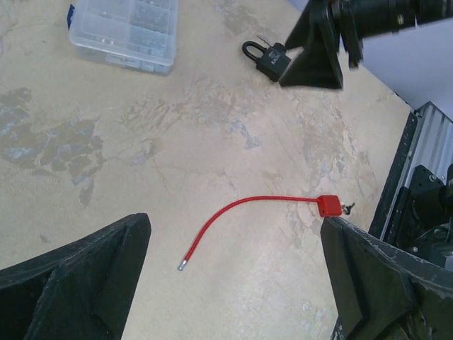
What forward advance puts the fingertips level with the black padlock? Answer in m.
~0.420 meters.
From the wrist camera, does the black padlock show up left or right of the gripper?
Right.
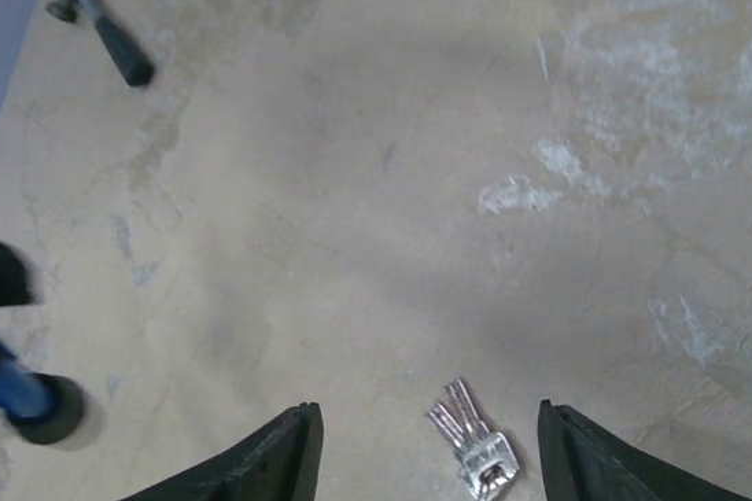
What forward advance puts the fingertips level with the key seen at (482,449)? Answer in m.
~0.029 meters.
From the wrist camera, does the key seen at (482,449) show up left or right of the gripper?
Right.
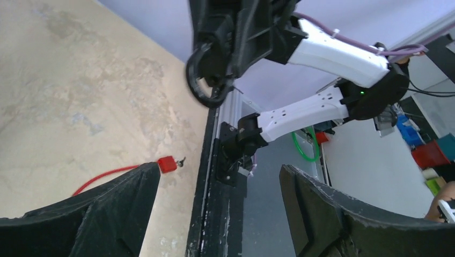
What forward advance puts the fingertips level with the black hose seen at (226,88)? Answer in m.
~0.079 meters.
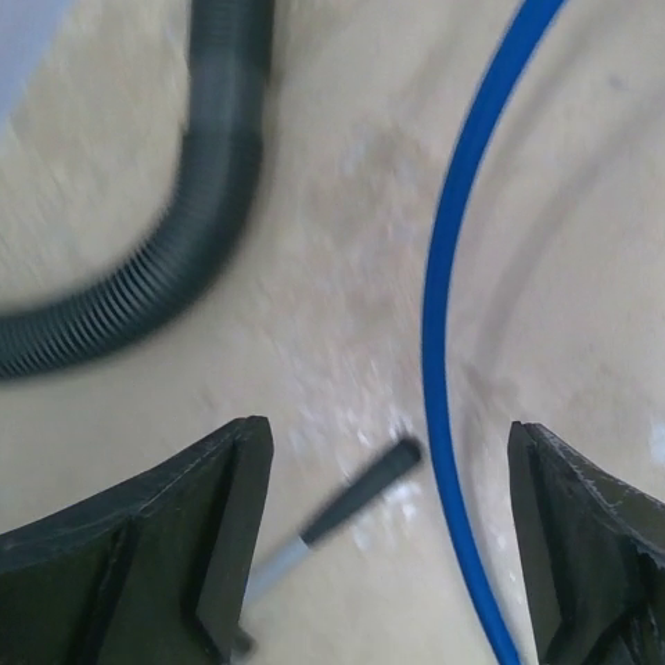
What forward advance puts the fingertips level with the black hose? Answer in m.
~0.139 meters.
